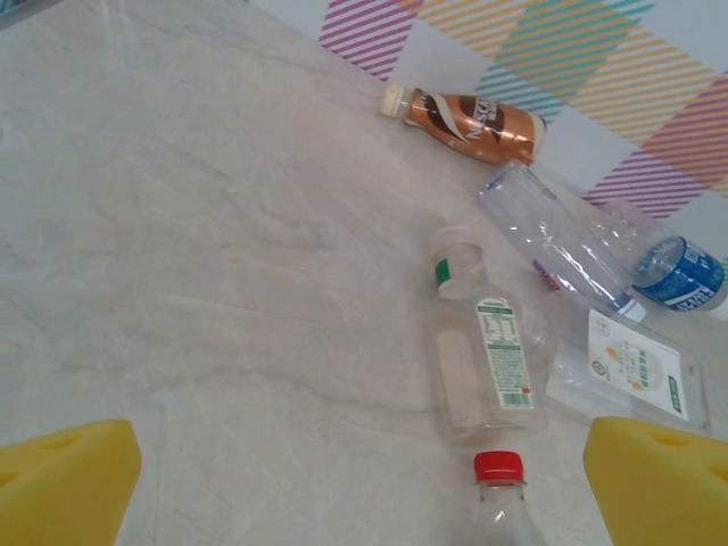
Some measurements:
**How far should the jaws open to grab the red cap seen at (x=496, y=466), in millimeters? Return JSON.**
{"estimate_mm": 19}

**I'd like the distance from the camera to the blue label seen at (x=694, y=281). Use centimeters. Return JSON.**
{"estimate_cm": 41.2}

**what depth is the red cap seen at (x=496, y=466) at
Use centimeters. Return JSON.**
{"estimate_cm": 27.3}

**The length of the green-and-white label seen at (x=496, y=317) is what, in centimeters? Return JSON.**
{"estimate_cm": 7.5}

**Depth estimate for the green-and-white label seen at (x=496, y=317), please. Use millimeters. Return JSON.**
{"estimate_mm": 308}

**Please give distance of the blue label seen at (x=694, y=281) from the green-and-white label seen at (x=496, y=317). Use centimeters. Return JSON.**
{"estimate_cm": 24.3}

